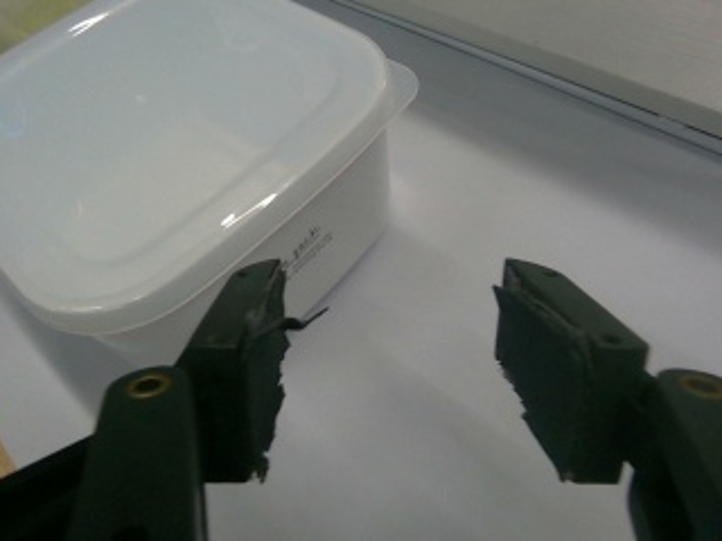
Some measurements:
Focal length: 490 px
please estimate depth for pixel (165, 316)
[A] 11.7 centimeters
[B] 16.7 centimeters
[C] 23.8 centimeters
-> A
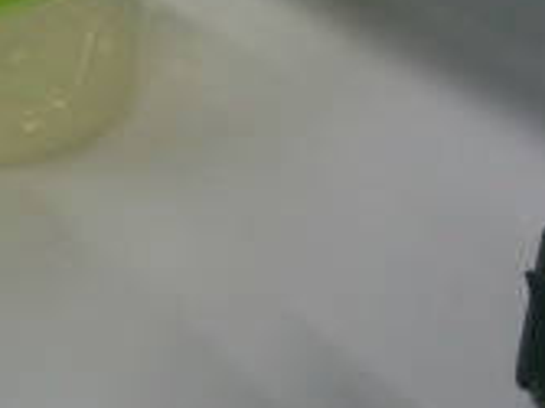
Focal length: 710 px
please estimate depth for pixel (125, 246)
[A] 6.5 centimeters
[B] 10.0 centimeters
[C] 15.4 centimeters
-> C
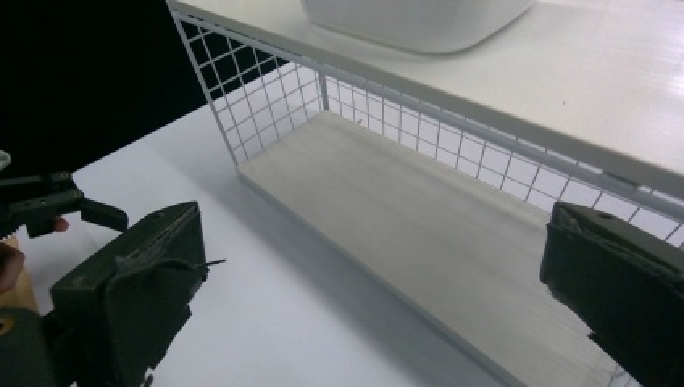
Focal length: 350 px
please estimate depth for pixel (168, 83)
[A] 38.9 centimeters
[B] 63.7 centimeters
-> B
